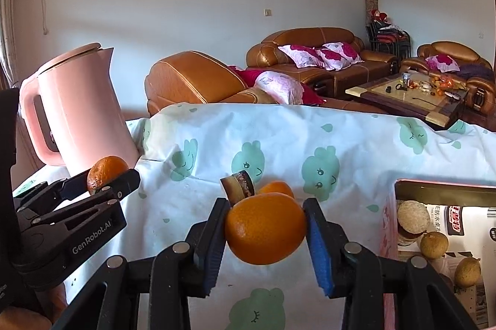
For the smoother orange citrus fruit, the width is 3.9cm.
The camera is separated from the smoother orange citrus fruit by 9.4cm.
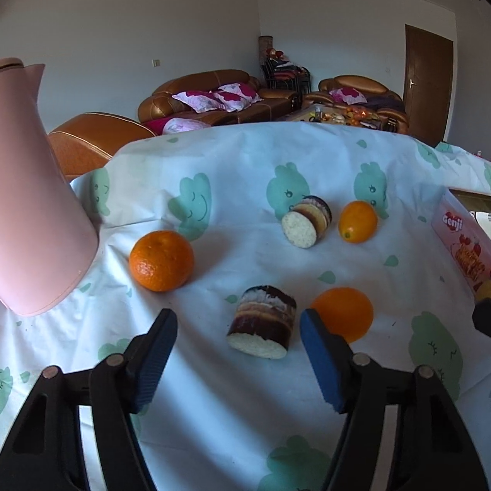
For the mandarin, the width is 4.7cm.
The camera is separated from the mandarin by 15.0cm.
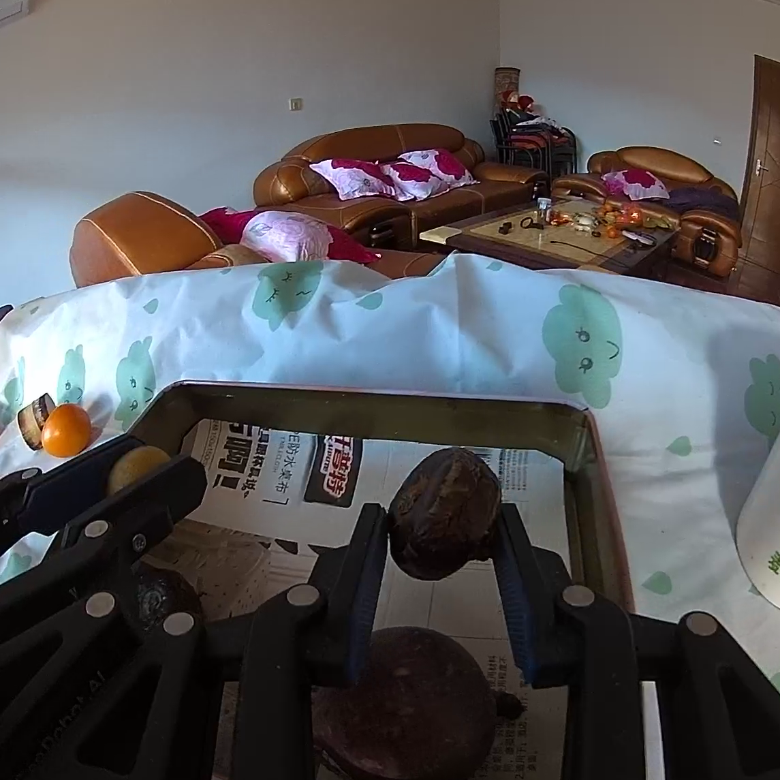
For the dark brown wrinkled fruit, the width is 3.0cm.
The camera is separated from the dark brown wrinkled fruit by 9.8cm.
